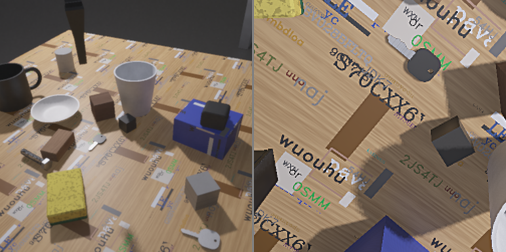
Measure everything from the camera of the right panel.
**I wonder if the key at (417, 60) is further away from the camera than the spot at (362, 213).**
No

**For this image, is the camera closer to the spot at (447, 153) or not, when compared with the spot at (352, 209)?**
Yes

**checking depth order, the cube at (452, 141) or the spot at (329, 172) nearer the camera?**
The cube at (452, 141)

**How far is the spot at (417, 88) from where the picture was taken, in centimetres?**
30.7 centimeters

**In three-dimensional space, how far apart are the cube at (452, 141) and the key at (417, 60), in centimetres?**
6.8 centimeters

